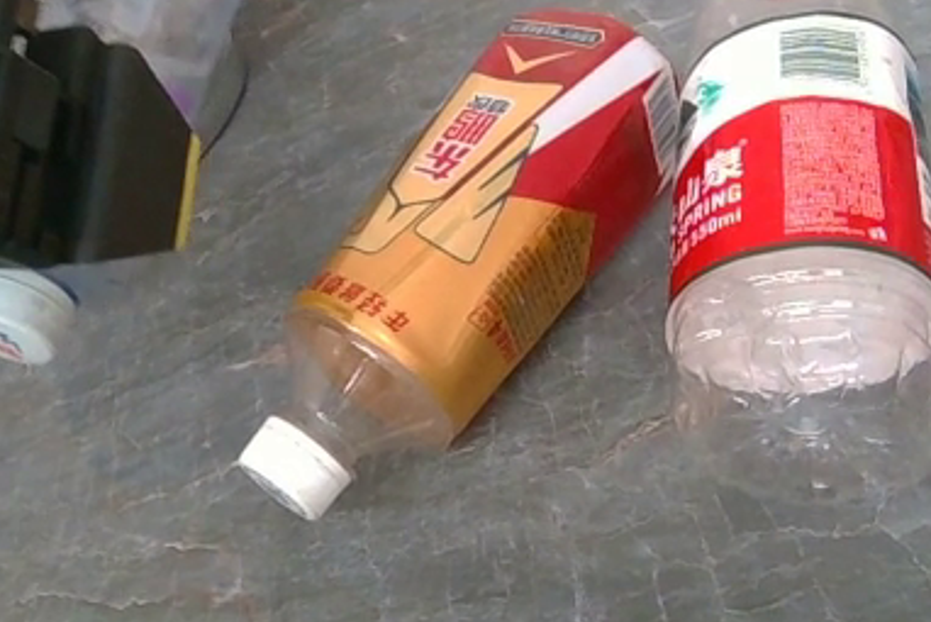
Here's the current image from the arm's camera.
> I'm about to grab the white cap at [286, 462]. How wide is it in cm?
approximately 2.0 centimeters
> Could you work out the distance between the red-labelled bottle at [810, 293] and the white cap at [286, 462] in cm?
approximately 14.2 centimeters
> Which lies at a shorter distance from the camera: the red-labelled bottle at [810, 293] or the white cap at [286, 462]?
the red-labelled bottle
